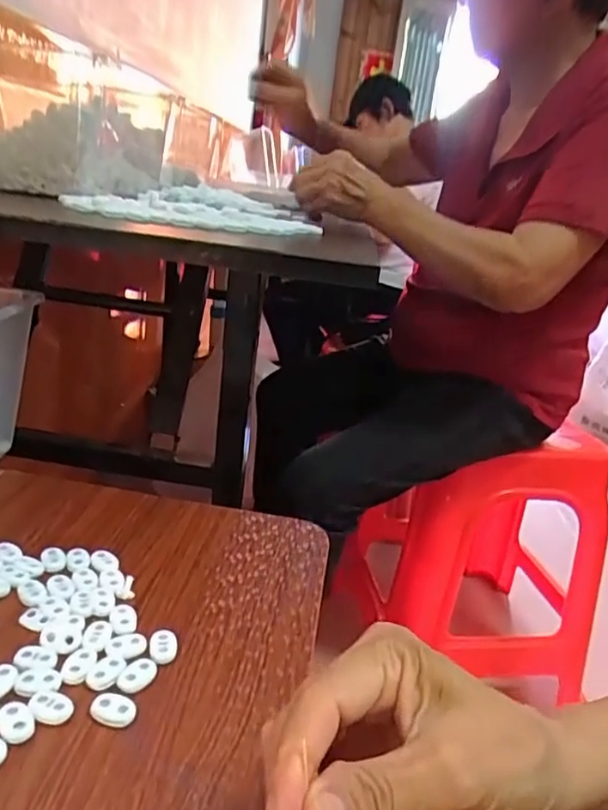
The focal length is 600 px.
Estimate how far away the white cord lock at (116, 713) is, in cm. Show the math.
Opposite edges: (89, 710), (137, 710)
Physical span ≈ 2.4 cm
Span in the image = 137 - 89 = 48 px
Depth = focal length × physical span / span in the image = 600 × 2.4 / 48 = 30.0 cm
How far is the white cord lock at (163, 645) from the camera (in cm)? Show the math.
Opposite edges: (163, 629), (163, 666)
Physical span ≈ 2.1 cm
Span in the image = 666 - 629 = 37 px
Depth = focal length × physical span / span in the image = 600 × 2.1 / 37 = 34.1 cm
